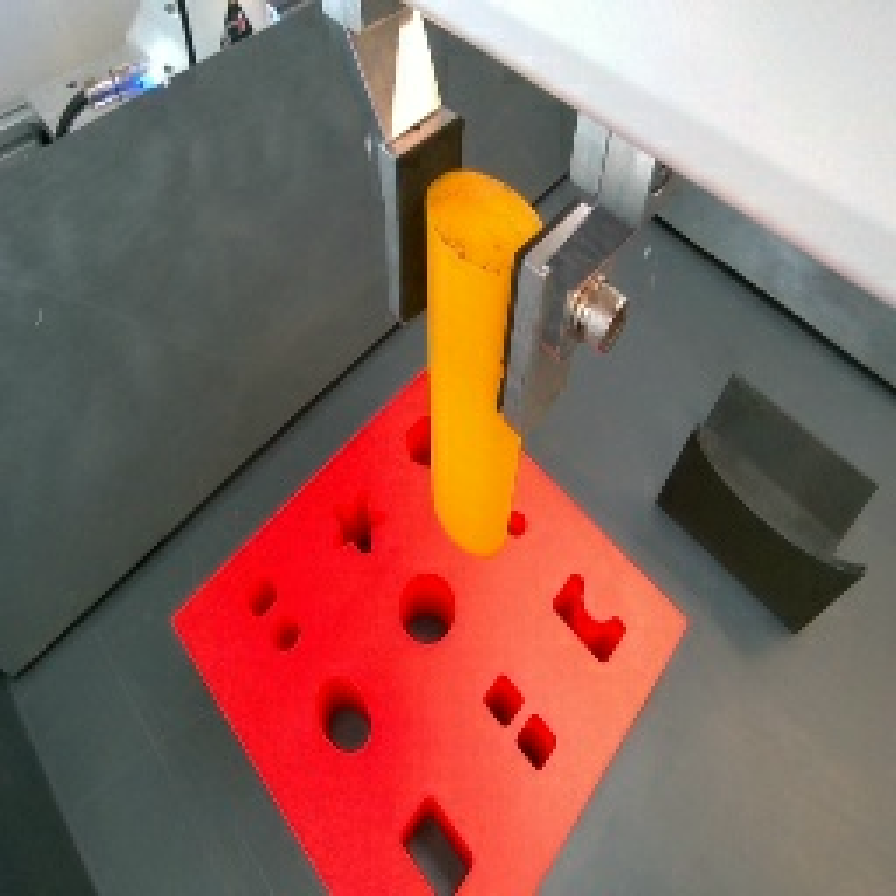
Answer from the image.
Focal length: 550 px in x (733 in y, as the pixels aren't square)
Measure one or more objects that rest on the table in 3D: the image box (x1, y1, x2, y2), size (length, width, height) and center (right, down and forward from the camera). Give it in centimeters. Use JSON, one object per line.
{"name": "black curved block", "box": [658, 378, 875, 630], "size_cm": [12.7, 12.1, 6.3], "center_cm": [25.0, 1.7, 41.9]}

